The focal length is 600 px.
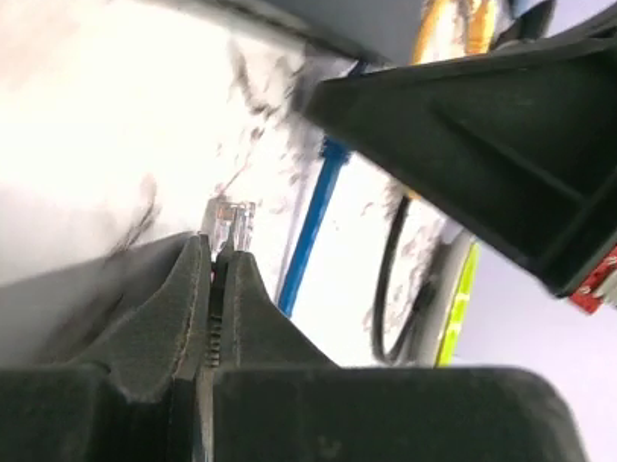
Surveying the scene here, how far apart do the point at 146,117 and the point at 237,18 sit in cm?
3.9

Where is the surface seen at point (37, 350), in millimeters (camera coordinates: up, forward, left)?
(-22, 108, 50)

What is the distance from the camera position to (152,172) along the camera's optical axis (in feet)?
0.41

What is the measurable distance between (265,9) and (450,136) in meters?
0.08

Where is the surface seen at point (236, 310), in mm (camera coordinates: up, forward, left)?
(-14, 102, 13)

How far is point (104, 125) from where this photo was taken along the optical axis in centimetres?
10.6

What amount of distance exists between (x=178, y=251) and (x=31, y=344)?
46 millimetres

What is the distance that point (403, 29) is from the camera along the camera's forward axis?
0.18m

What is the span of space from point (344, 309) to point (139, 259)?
19.4cm

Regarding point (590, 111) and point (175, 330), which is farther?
point (590, 111)

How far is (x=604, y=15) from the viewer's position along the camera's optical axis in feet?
0.57

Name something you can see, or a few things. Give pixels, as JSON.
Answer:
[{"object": "clear plug", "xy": [228, 227]}]

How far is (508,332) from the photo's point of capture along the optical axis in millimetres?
734

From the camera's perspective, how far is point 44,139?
3.71 inches

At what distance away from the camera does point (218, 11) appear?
0.427 feet

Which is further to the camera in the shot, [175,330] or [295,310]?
[295,310]

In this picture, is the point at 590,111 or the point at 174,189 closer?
the point at 174,189

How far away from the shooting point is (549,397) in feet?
0.11
